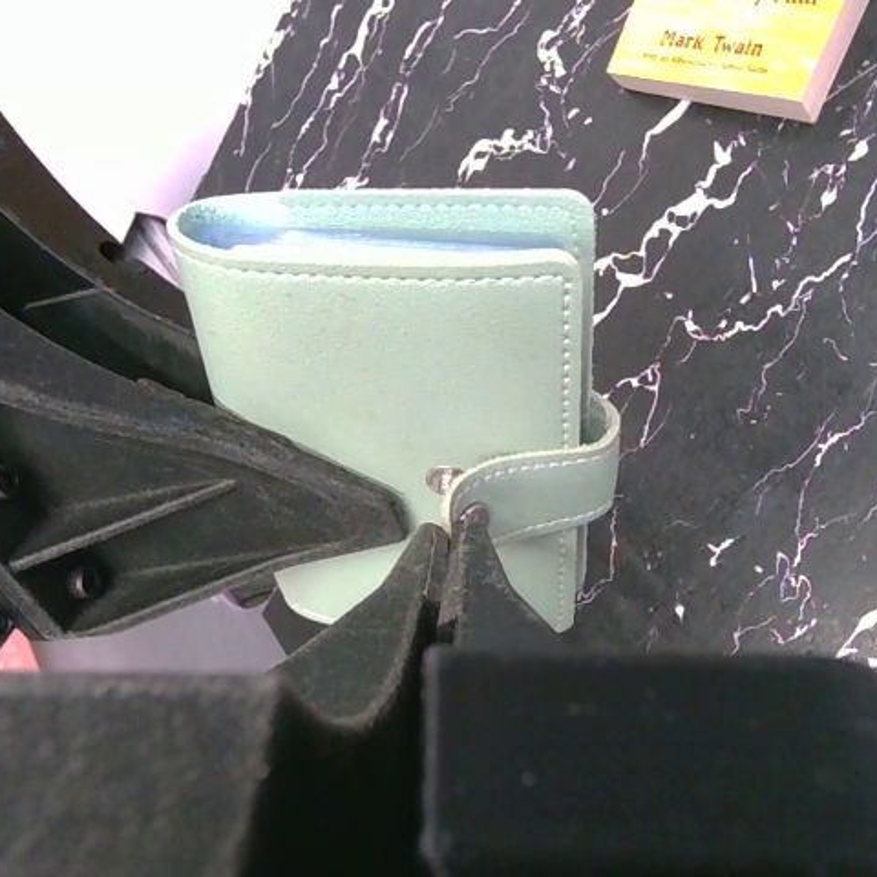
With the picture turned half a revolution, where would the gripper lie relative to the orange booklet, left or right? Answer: Right
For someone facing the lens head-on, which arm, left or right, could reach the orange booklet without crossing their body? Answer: Left
